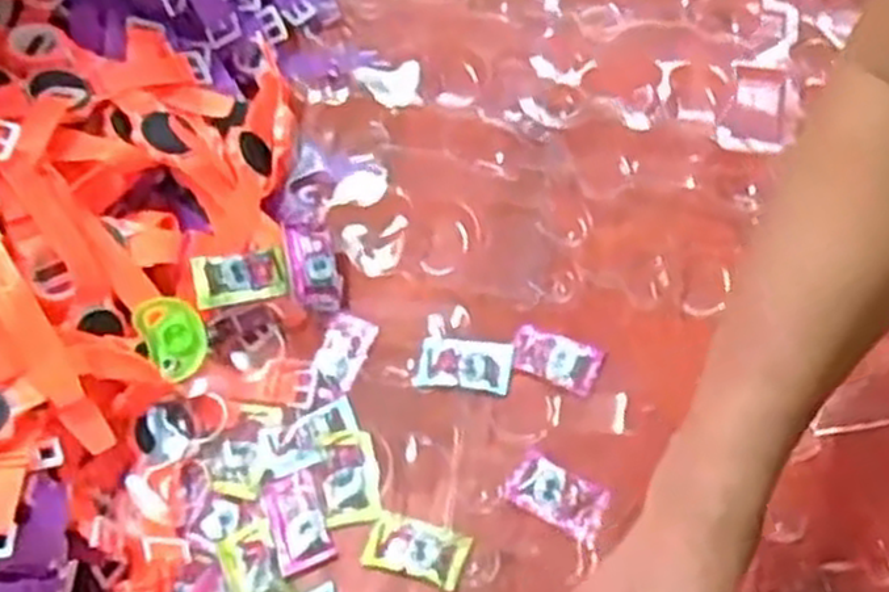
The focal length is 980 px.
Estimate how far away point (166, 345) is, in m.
0.54
